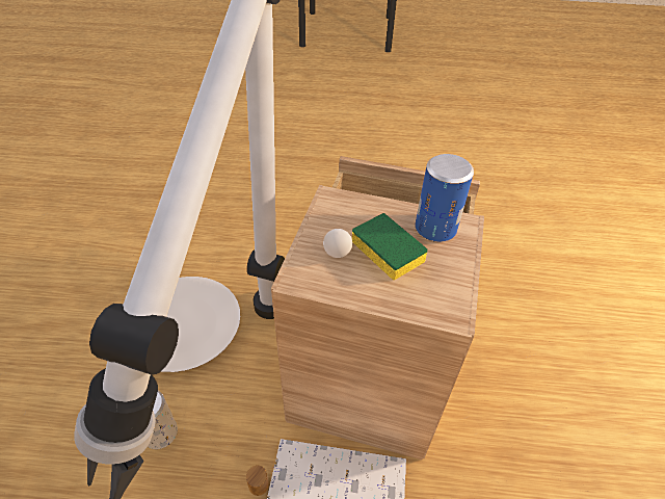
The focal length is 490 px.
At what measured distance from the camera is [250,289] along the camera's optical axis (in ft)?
3.974

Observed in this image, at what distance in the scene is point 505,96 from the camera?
6.268 ft

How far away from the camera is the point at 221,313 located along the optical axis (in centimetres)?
114.9

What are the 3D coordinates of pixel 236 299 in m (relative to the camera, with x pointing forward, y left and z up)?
(1.163, 0.228, -0.120)

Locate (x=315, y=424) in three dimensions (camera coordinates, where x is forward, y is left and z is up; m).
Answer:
(0.949, 0.033, -0.339)

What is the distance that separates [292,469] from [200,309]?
0.440 m

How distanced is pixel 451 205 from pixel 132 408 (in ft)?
1.575

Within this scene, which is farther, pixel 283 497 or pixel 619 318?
pixel 619 318

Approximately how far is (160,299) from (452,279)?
1.313 ft

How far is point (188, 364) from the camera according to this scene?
41.12 inches

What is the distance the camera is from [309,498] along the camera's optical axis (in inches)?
34.26

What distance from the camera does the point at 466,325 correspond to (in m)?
0.647

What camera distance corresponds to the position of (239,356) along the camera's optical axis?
1.080 m

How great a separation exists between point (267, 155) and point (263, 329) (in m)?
0.436

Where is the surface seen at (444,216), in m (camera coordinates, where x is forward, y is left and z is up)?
(0.712, -0.162, 0.048)

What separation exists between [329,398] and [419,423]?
0.158m

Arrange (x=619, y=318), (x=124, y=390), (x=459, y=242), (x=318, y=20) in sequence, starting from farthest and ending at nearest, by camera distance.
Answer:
(x=318, y=20) → (x=619, y=318) → (x=459, y=242) → (x=124, y=390)

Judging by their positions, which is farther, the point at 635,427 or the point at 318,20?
the point at 318,20

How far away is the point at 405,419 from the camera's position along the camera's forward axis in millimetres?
837

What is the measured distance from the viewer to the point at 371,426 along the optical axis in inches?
35.07

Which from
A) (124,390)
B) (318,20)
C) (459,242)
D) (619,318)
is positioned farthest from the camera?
(318,20)

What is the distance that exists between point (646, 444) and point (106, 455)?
97.8 cm
